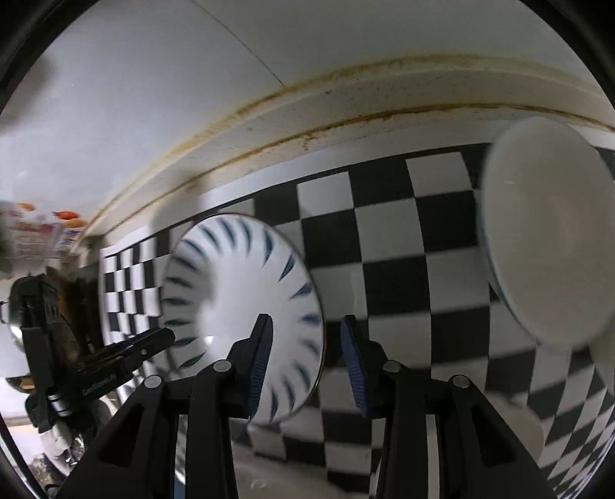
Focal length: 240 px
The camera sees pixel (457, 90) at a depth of 109 millimetres.
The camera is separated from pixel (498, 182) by 72 millimetres.
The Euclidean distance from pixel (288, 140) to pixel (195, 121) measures 84 millimetres.
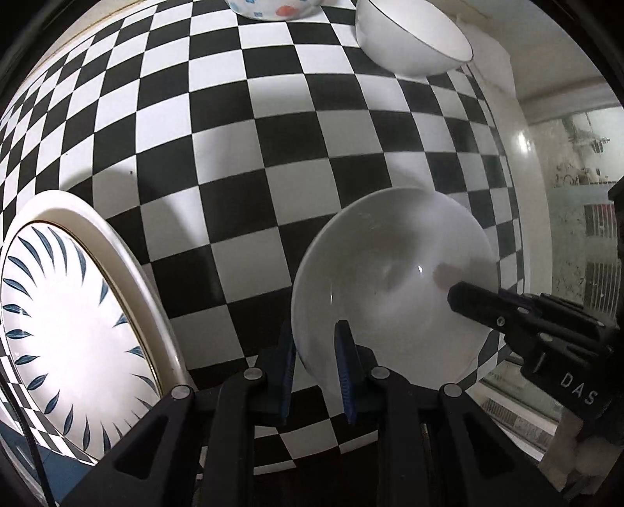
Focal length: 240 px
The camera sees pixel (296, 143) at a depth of 138 millimetres.
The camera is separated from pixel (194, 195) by 126 millimetres.
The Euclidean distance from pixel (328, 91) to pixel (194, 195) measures 121 millimetres.
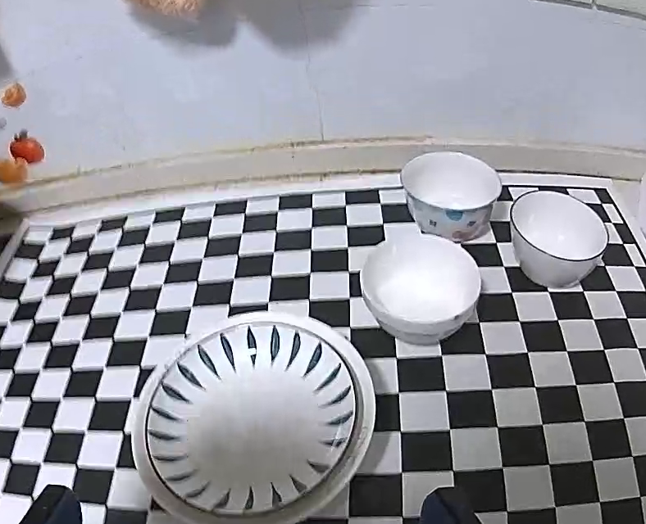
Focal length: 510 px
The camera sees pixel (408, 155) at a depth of 666 millimetres.
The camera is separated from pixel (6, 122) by 635 millimetres.
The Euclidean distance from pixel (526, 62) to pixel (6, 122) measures 722 millimetres.
